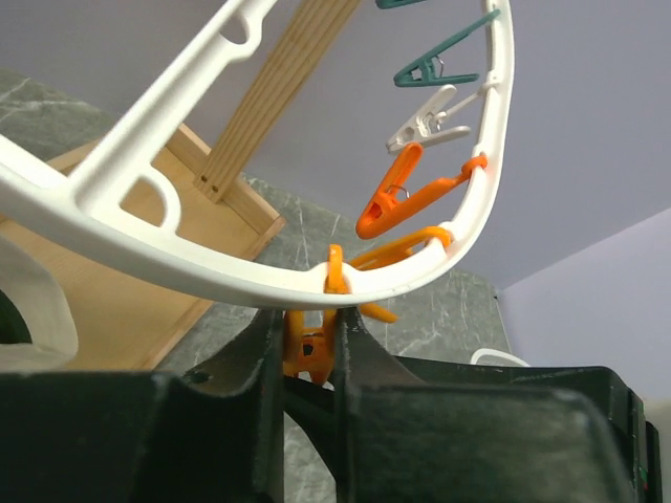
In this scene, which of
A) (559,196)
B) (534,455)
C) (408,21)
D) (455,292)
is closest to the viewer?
(534,455)

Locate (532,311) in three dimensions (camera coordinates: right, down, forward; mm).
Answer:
(480, 140, 989)

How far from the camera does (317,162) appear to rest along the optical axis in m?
0.690

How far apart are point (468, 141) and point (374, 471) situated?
693 mm

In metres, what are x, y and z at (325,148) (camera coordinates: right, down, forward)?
(-0.014, -0.171, 0.663)

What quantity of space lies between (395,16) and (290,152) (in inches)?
10.12

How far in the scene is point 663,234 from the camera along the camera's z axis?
0.809 m

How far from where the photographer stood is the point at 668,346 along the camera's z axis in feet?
2.440

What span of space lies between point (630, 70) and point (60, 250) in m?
0.770

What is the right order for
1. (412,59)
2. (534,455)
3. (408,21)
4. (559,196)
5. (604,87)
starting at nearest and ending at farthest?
1. (534,455)
2. (408,21)
3. (412,59)
4. (604,87)
5. (559,196)

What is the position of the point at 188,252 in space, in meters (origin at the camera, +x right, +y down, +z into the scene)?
(-0.030, 0.000, 0.085)

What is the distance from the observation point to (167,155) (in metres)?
0.603

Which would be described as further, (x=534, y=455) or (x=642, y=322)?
(x=642, y=322)

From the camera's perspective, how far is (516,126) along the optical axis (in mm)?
643

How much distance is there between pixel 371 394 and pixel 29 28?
25.78 inches

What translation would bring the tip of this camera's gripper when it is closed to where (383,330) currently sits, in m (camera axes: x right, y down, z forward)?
(0.091, 0.115, 0.563)

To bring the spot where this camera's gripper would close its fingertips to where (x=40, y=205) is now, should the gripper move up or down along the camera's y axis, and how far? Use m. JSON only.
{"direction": "up", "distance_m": 0.026}

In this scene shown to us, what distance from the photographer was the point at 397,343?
28.29 inches

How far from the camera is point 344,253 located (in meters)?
0.748

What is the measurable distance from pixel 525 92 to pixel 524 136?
0.085 metres

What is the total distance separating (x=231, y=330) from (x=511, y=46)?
441 mm

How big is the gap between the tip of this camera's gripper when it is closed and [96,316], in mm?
388

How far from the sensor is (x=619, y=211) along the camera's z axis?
0.822 metres

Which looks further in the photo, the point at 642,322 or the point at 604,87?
the point at 642,322

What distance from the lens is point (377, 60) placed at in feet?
1.786

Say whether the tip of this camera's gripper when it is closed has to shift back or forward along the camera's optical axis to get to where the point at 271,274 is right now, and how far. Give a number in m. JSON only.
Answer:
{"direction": "back", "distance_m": 0.046}

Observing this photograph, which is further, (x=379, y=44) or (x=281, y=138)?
(x=281, y=138)
